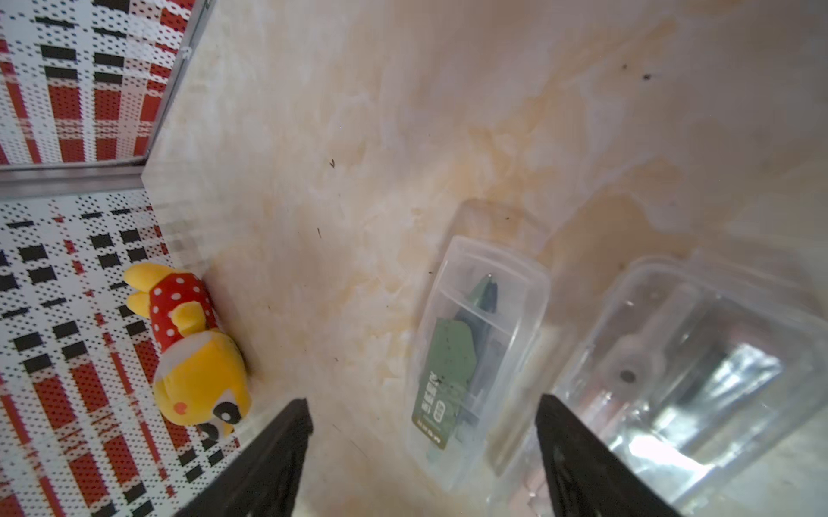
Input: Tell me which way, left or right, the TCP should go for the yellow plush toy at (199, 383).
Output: Left.
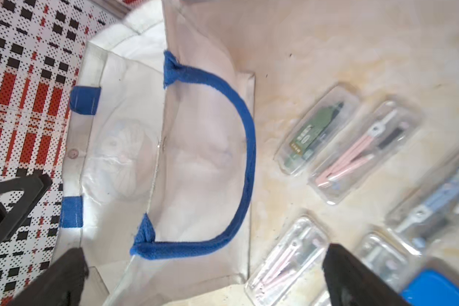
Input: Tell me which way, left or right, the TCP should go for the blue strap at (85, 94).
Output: Left.
